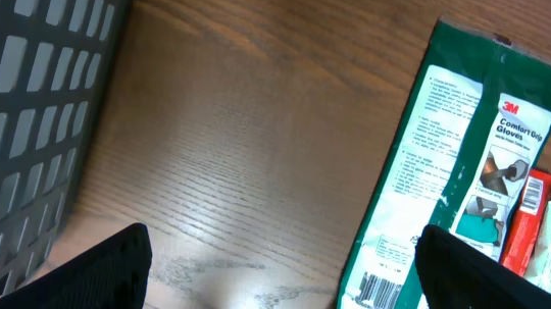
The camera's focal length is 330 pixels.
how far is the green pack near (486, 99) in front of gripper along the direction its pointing 0.201 m
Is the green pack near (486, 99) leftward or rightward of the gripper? Right
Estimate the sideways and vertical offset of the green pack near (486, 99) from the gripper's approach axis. Right 0.181 m, down 0.035 m
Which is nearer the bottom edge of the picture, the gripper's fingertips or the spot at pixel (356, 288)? The spot at pixel (356, 288)
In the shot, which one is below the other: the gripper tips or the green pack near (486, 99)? The gripper tips
